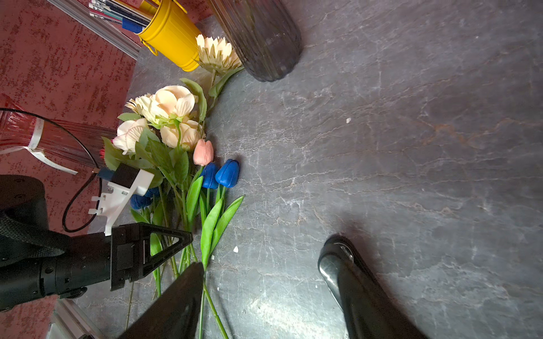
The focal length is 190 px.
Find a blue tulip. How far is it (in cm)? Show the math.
Pixel: (227, 175)
Endpoints: (221, 184), (238, 163)
Size in pixels = sqrt((238 - 221)^2 + (184 - 163)^2) = 27 px
Physical size ≈ 4.1 cm
Depth = focal length * physical size / size in pixels = 190 * 4.1 / 27 = 28.9 cm
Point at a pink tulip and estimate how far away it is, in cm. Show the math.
Pixel: (202, 157)
Endpoints: (201, 165), (206, 141)
Size in pixels = sqrt((206 - 201)^2 + (165 - 141)^2) = 25 px
Physical size ≈ 4.1 cm
Depth = focal length * physical size / size in pixels = 190 * 4.1 / 25 = 31.2 cm
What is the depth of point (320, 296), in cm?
22.8
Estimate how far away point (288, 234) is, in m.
0.262
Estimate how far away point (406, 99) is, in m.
0.229
